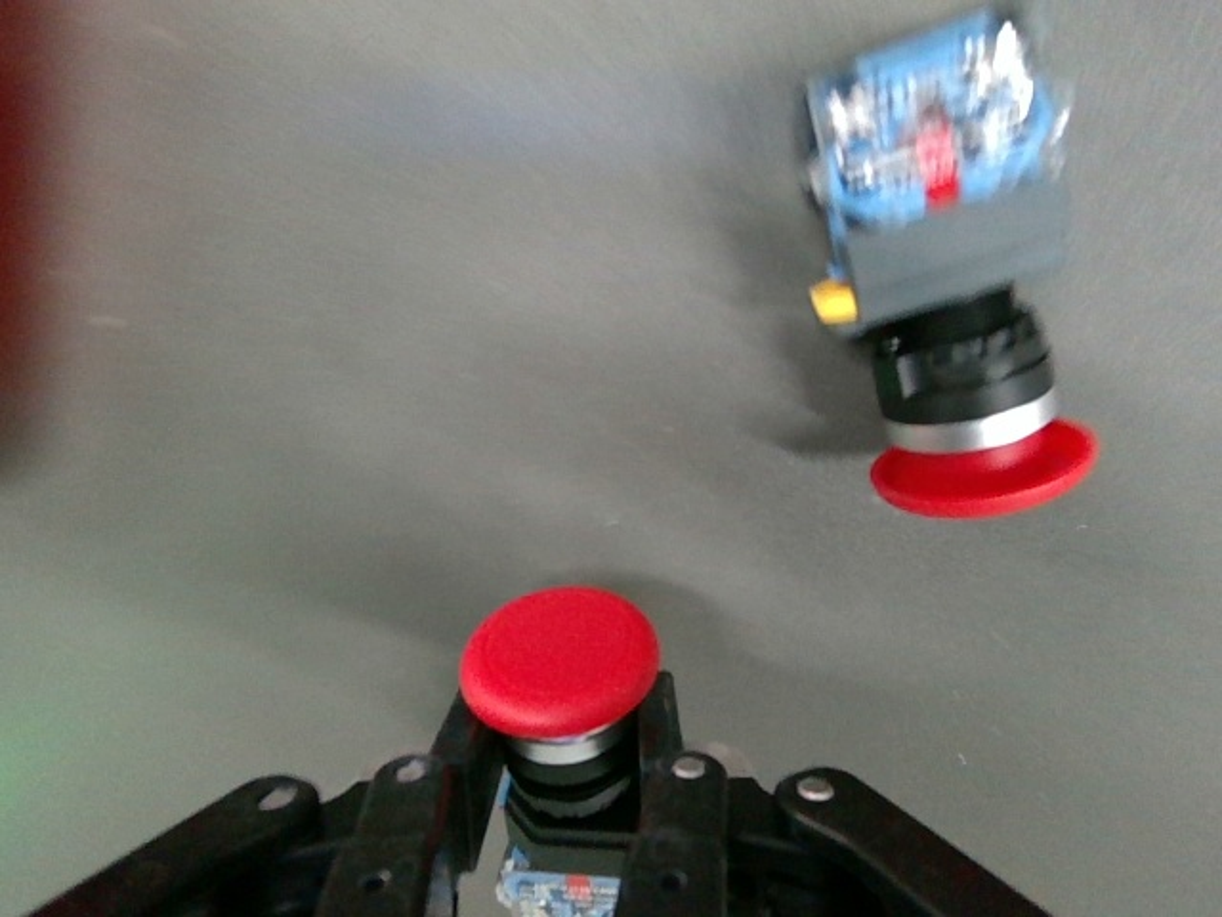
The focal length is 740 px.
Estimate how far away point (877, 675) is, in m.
0.18
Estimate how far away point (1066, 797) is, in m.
0.19
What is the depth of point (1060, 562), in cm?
16.1
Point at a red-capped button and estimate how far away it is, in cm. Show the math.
Position in the image: (562, 660)
Edges: (463, 662), (657, 662)
Apparent size = 657 - 463 = 194 px
Physical size ~ 3.7 cm
Distance from the camera = focal length * physical size / apparent size = 740 * 3.7 / 194 = 14.1 cm
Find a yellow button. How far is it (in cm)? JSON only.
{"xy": [833, 300], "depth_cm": 12.3}
